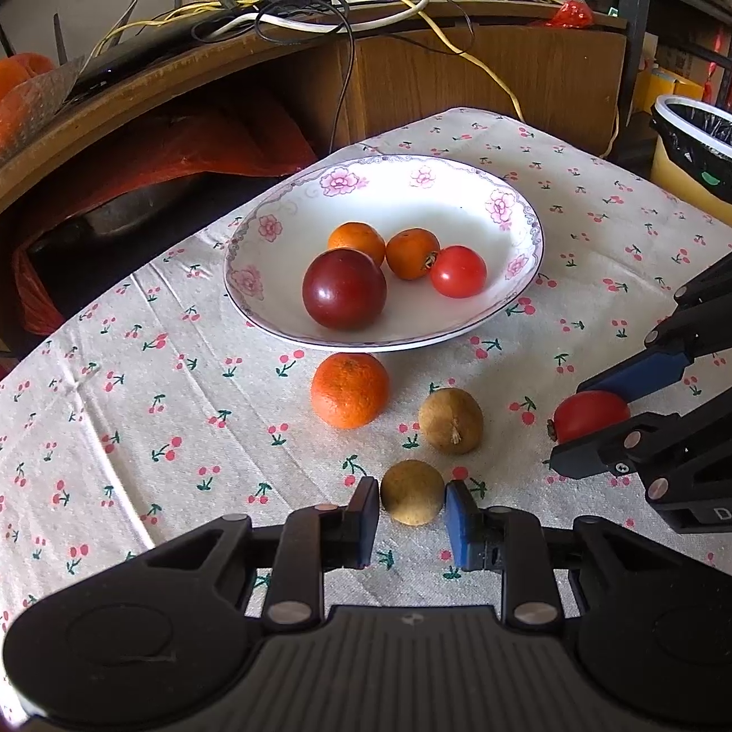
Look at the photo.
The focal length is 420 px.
Operator: Is a tomato visible? Answer yes or no.
Robot: yes
Operator: I want to know how far the dark red plum is from the camera. Give it in inches.
Robot: 7.3
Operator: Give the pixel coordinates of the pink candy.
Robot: no pink candy in view
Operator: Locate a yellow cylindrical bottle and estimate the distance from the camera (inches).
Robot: yellow cylindrical bottle not visible
Operator: Point to a cherry-print tablecloth, then give the depth in inches.
Robot: (128,428), 7.4 inches
